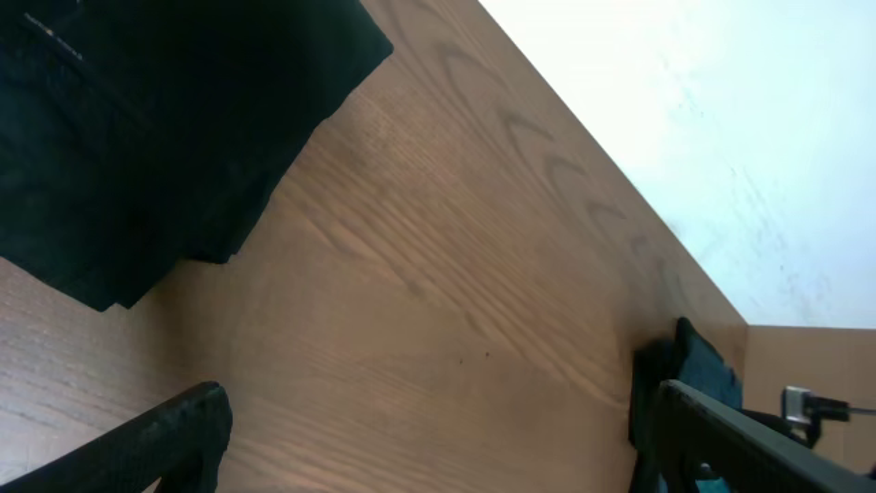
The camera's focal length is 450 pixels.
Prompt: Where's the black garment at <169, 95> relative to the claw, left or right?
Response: That's left.

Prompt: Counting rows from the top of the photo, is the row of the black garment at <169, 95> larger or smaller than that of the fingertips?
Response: The row number is smaller for the black garment at <169, 95>.

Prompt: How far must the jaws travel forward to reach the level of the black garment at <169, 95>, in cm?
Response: About 18.1 centimetres, forward only.

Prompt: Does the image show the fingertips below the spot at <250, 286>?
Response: Yes.

